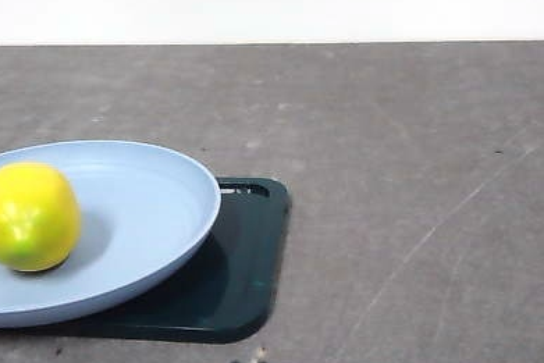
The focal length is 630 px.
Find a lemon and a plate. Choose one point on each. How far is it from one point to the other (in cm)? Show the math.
Lemon: at (28, 220), depth ≈ 32.7 cm
Plate: at (148, 199), depth ≈ 41.0 cm
Offset across the image ≈ 5.2 cm
Depth offset = 41.0 - 32.7 = 8.3 cm
Total distance = sqrt(offset across the image^2 + depth offset^2) = sqrt(5.2^2 + 8.3^2) = 9.8 cm
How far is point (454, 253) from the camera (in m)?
0.37
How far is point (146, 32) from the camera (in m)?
0.76
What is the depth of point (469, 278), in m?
0.35
